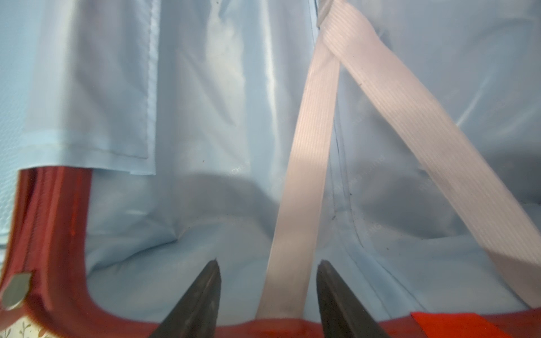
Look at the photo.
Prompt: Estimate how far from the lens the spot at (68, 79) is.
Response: Approx. 7.1 cm.

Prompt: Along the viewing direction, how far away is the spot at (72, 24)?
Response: Approx. 7.2 cm.

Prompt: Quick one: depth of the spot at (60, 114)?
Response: Approx. 7.0 cm.

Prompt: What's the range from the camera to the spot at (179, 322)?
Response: Approx. 6.0 cm.

